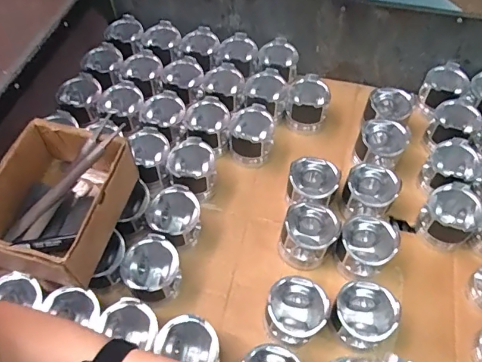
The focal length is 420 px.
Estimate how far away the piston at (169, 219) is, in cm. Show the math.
Opposite edges: (176, 184), (176, 247)
True size ≈ 10.0 cm
Size in the image = 247 - 184 = 63 px
Distance from the camera = focal length × true size / size in the image = 420 × 10.0 / 63 = 66.7 cm
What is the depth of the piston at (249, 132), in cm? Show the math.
Opposite edges: (254, 105), (254, 166)
True size ≈ 11.6 cm
Size in the image = 166 - 105 = 61 px
Distance from the camera = focal length × true size / size in the image = 420 × 11.6 / 61 = 79.9 cm
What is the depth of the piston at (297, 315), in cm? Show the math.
Opposite edges: (297, 276), (297, 346)
True size ≈ 10.1 cm
Size in the image = 346 - 276 = 70 px
Distance from the camera = focal length × true size / size in the image = 420 × 10.1 / 70 = 60.6 cm
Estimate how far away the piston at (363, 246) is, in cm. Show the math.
Opposite edges: (335, 246), (399, 246)
True size ≈ 10.1 cm
Size in the image = 399 - 335 = 64 px
Distance from the camera = focal length × true size / size in the image = 420 × 10.1 / 64 = 66.3 cm
